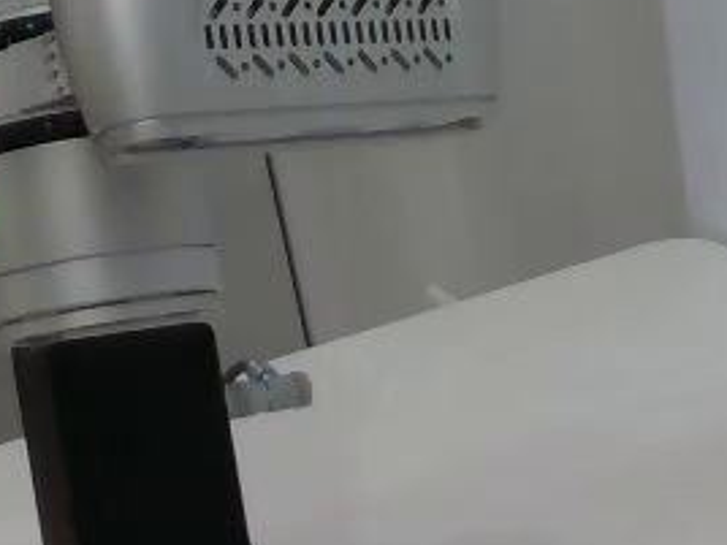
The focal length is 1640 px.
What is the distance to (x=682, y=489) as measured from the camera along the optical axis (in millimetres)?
658

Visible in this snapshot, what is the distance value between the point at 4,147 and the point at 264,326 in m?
1.797

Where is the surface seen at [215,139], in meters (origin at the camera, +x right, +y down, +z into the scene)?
(-0.030, -0.027, 0.338)

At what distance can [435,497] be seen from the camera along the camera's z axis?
0.685 metres

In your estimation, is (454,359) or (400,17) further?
(454,359)

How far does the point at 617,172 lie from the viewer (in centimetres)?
134.6

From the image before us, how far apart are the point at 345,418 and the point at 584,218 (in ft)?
2.227

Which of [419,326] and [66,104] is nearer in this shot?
[66,104]

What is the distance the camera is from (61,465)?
347mm

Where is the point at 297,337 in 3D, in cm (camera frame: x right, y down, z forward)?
(-8.8, 8.6, 216.3)

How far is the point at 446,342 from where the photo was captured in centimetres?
84.1

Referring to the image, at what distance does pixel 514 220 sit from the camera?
1530 mm

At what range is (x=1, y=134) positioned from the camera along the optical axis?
0.351 m

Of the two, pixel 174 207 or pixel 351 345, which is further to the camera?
pixel 351 345

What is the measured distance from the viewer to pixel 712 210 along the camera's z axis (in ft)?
3.062

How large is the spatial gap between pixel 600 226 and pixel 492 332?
1.854 feet

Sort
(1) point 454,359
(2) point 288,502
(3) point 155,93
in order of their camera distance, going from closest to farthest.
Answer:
(3) point 155,93
(2) point 288,502
(1) point 454,359

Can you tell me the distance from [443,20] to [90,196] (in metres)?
0.088

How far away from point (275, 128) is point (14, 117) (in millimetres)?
56

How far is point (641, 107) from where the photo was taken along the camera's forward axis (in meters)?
1.282

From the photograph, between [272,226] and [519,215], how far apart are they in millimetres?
648

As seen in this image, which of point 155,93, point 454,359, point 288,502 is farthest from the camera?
point 454,359

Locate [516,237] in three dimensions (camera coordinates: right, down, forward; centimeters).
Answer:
(14.3, -3.3, 153.1)
